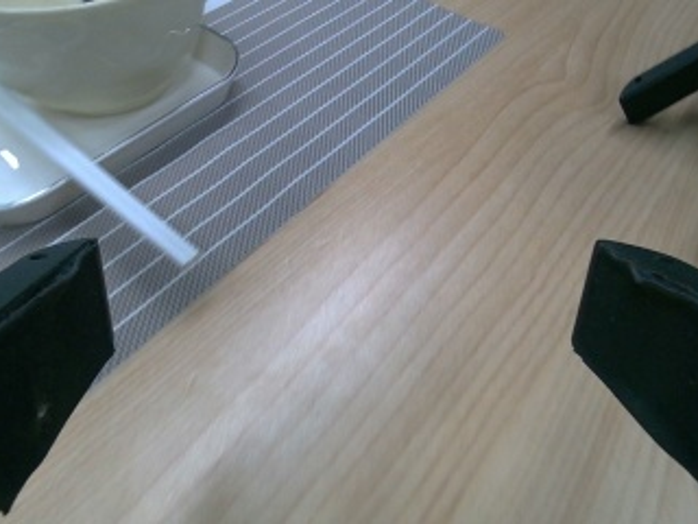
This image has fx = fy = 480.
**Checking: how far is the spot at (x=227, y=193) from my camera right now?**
20.7 centimeters

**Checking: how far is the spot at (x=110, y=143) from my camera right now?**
21.5 centimeters

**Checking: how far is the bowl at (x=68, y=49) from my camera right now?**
17.3 centimeters

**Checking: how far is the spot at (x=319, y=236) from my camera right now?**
19.9 centimeters

